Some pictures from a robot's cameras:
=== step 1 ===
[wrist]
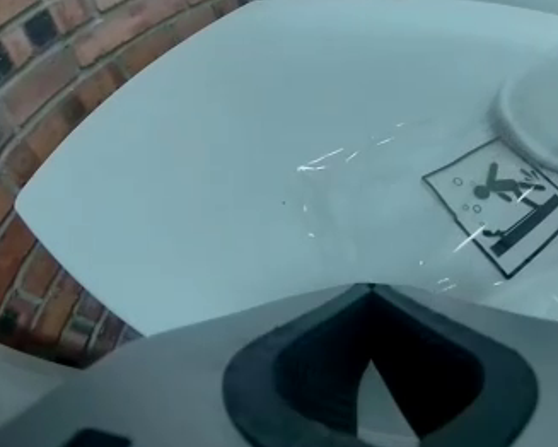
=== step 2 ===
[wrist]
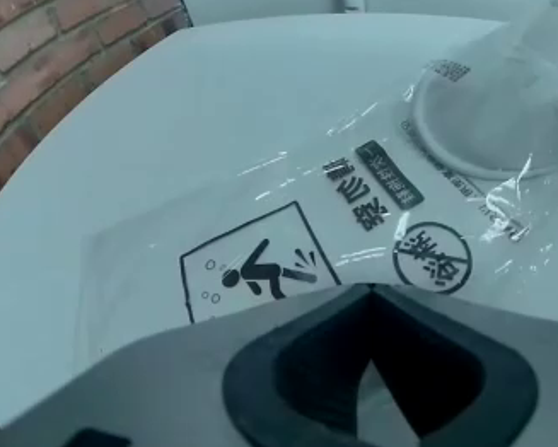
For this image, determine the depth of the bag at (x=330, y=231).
approximately 5.6 inches
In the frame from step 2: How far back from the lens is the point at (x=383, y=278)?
approximately 5.0 inches
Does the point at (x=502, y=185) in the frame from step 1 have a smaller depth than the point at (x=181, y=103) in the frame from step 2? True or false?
true
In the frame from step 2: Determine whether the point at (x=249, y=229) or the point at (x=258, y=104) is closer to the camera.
the point at (x=249, y=229)
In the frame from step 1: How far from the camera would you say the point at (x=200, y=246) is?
approximately 6.2 inches
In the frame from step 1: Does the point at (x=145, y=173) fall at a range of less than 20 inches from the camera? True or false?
true
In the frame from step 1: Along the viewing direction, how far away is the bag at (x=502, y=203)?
approximately 4.2 inches
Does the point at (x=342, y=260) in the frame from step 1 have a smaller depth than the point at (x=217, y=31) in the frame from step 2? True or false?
true
